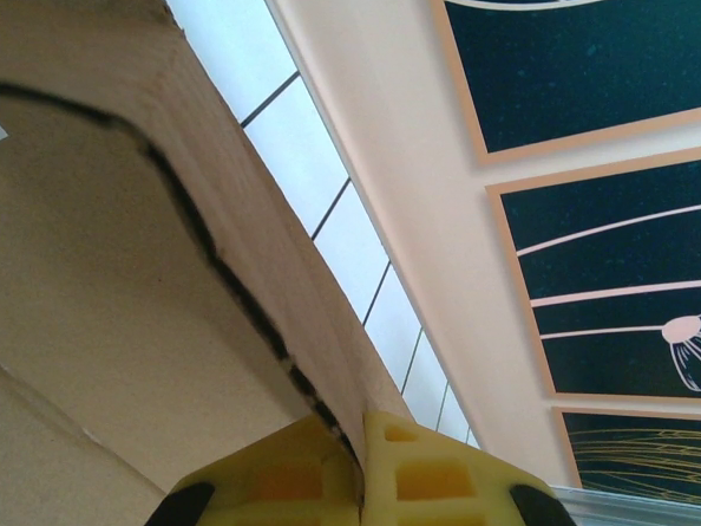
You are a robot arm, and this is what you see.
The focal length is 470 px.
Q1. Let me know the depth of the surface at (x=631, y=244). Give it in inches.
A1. That's 16.5 inches.

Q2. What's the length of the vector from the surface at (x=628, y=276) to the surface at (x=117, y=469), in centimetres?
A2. Best guess: 44.5 centimetres.

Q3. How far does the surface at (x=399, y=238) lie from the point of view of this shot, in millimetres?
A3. That's 494 millimetres.

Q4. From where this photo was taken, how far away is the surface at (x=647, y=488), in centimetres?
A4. Approximately 66.9 centimetres.

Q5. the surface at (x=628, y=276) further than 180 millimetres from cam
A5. yes

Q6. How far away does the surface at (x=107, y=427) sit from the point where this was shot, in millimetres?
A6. 206 millimetres or so.

